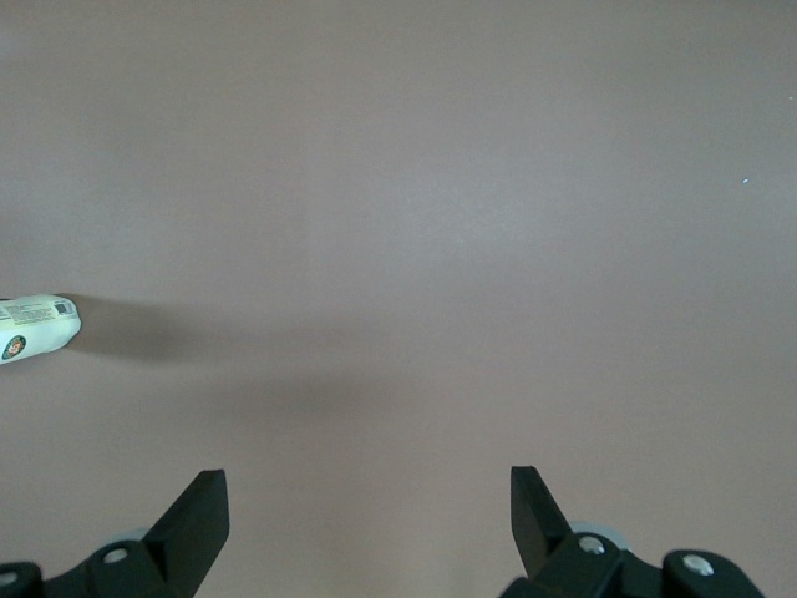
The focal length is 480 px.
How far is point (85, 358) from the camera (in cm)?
63.6
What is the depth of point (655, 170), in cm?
62.7
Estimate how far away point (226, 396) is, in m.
0.644
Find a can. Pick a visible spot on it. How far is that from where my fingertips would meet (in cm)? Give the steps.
Where the fingertips would meet: at (369, 476), depth ≈ 16.4 cm
Can: at (37, 328), depth ≈ 53.1 cm
Ahead = object depth - fingertip depth = 53.1 - 16.4 = 36.7 cm
Right of the fingertips ≈ -39.4 cm
Down from the fingertips ≈ -2.9 cm
Distance = √(ahead² + right² + down²) = √(36.7² + (-39.4)² + (-2.9)²) = 53.9 cm
